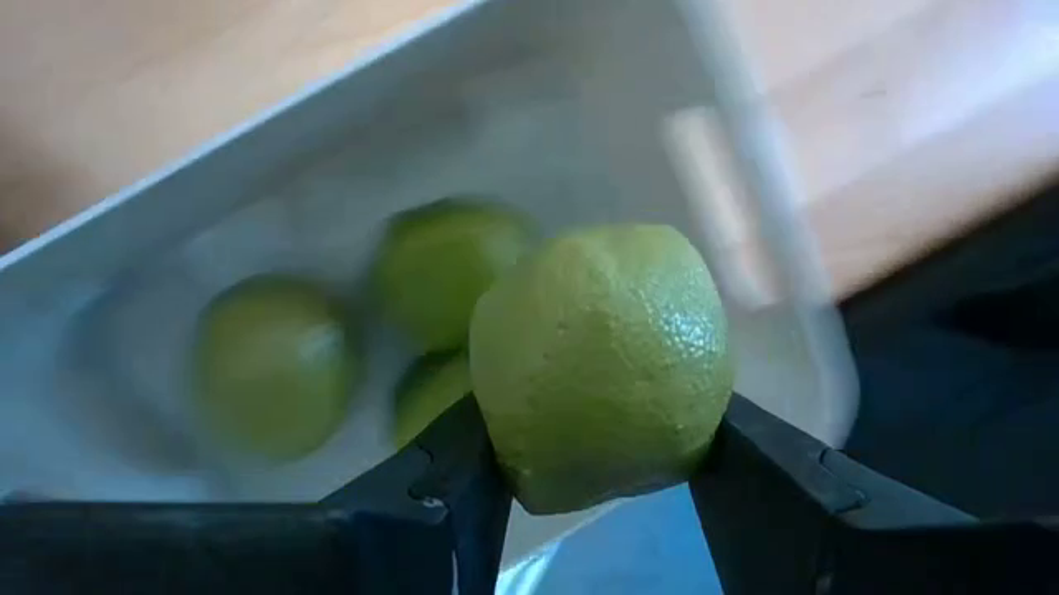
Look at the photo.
**will need to grip the pale-green lime at (601, 361), how wide is it**
3.8 centimeters

**What's the camera's distance to the pale-green lime at (601, 361)?**
7.3 centimeters

